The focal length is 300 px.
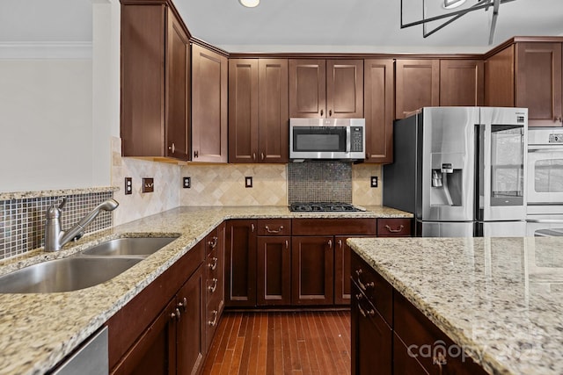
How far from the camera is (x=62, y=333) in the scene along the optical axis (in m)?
0.60

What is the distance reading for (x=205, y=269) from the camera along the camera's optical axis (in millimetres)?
1872

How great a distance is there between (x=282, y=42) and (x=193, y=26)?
907 millimetres

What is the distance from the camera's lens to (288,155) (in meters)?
2.93

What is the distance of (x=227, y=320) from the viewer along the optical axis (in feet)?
8.41

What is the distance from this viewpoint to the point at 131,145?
79.9 inches

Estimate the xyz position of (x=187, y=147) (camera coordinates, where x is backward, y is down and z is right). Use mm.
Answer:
(-2559, -345, -798)

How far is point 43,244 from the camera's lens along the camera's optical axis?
1.33 m

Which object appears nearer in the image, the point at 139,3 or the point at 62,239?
the point at 62,239

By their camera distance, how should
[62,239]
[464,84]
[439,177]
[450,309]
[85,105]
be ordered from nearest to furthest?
[450,309]
[62,239]
[85,105]
[439,177]
[464,84]

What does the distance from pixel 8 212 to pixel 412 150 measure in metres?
2.66

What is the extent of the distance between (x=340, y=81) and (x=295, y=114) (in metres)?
0.55

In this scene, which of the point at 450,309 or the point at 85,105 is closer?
the point at 450,309

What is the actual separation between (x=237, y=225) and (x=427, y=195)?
1.63 m

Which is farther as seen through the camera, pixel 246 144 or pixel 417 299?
pixel 246 144

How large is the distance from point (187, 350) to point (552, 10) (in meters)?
3.82

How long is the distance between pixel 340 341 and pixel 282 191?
1.56 metres

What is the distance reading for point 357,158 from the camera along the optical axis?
9.40 feet

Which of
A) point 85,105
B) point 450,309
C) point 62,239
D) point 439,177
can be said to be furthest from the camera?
point 439,177

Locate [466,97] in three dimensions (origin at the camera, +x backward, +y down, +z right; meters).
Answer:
(-2.96, -0.88, 1.83)

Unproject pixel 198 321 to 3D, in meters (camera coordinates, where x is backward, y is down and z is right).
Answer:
(-1.67, 0.75, -0.46)

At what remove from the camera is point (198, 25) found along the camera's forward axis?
2.84 m

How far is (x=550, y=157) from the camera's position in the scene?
102 inches
